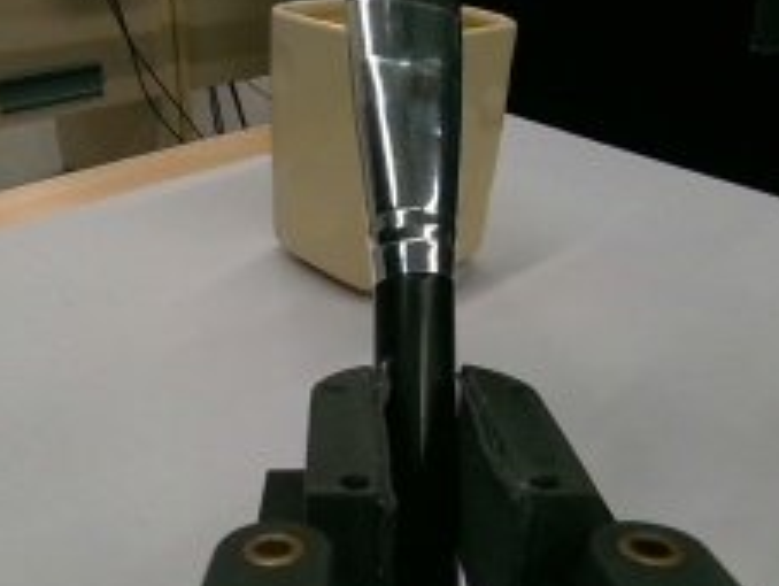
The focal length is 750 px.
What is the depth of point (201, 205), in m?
0.41
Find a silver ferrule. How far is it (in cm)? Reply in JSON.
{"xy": [405, 32], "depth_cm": 9.8}
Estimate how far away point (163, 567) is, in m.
0.21
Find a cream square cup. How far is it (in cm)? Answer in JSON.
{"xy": [311, 122], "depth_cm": 30.1}
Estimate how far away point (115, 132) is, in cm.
172.8
